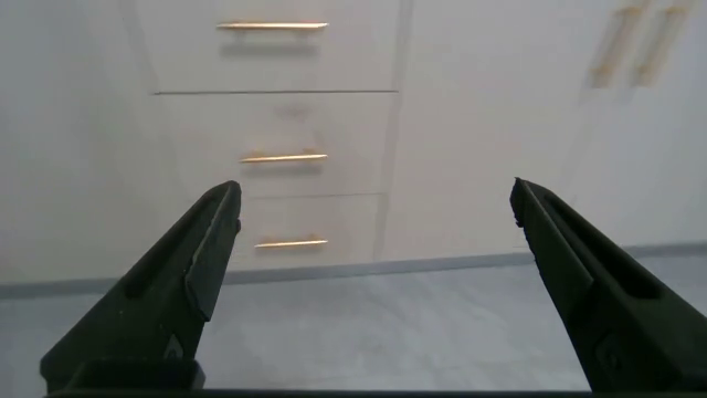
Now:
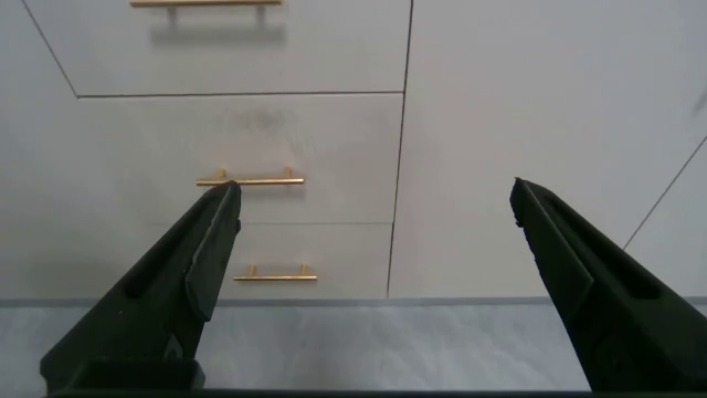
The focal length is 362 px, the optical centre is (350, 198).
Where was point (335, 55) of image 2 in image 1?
[349, 64]
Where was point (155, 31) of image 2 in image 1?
[224, 46]
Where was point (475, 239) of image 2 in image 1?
[442, 202]
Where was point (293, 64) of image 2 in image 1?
[320, 70]
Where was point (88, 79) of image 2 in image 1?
[168, 81]
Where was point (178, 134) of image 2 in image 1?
[228, 123]
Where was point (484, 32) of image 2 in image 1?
[445, 49]
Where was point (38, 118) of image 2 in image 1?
[117, 113]
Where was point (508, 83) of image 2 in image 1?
[460, 82]
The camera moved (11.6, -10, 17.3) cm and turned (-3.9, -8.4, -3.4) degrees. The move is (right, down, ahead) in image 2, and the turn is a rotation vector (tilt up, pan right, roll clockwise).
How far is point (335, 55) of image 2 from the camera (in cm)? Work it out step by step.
Same point in image 1: (349, 64)
Lens distortion: small
Without the rotation = (349, 64) rotated by (3.9, 8.4, 3.4) degrees = (412, 35)
Shift in x = 412 − 335 = 77 px
Pixels from centre = 412 − 350 = 62 px
Depth = (focal length × move right − pixels from centre × move ahead) ÷ shift = (362 × 11.6 − 62 × 17.3) ÷ 77 = (4199.2 − 1072.6) ÷ 77 = 3126.6 ÷ 77 = 40.6 cm
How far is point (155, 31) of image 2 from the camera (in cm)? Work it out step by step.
Same point in image 1: (224, 46)
Lens distortion: small
Without the rotation = (224, 46) rotated by (3.9, 8.4, 3.4) degrees = (288, 17)
Shift in x = 288 − 155 = 133 px
Pixels from centre = 288 − 350 = -62 px
Depth = (focal length × move right − pixels from centre × move ahead) ÷ shift = (362 × 11.6 − (-62) × 17.3) ÷ 133 = (4199.2 − (-1072.6)) ÷ 133 = 5271.8 ÷ 133 = 39.6 cm
